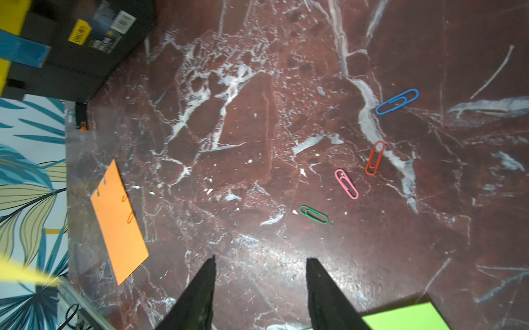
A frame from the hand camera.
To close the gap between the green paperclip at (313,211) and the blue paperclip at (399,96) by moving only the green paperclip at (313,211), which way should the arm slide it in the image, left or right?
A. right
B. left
A
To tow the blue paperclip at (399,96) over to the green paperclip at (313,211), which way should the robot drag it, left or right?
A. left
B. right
A
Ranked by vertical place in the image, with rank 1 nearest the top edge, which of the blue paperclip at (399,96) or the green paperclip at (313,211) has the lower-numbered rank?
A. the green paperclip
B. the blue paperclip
B
